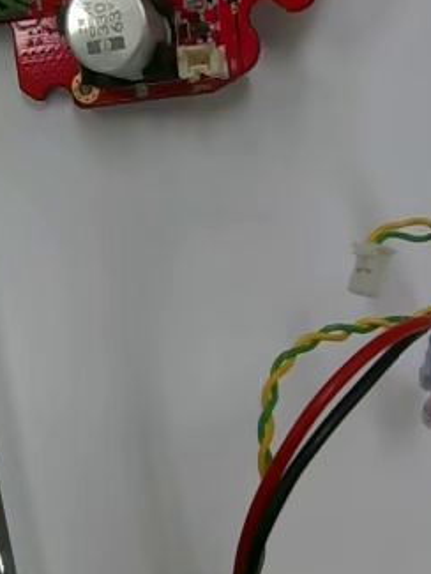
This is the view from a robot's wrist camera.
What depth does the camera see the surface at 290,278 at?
From the lens, the surface at 290,278 is about 15.6 centimeters away.
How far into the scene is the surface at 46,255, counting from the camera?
The estimated depth of the surface at 46,255 from the camera is 16.0 centimeters.
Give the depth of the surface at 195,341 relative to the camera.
The camera sees the surface at 195,341 at a depth of 16.0 centimeters.
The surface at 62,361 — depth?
The surface at 62,361 sits 16.3 centimeters from the camera.
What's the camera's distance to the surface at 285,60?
From the viewpoint of this photo, the surface at 285,60 is 14.9 centimeters away.
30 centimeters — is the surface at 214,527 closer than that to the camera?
Yes
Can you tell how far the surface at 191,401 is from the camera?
In camera coordinates, the surface at 191,401 has a depth of 16.2 centimeters.
